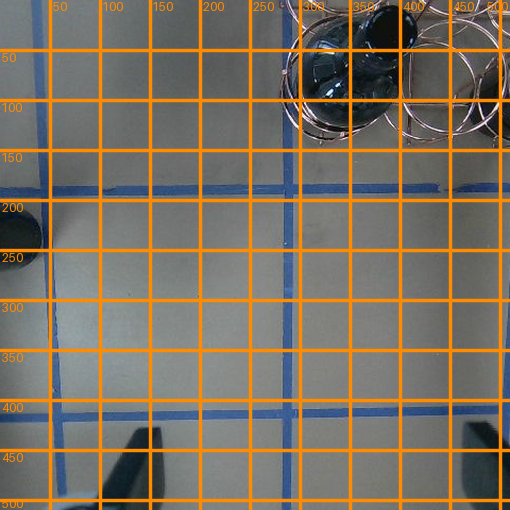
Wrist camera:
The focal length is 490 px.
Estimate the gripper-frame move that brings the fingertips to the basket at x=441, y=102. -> right: 16 centimeters / up: 18 centimeters / forward: 35 centimeters
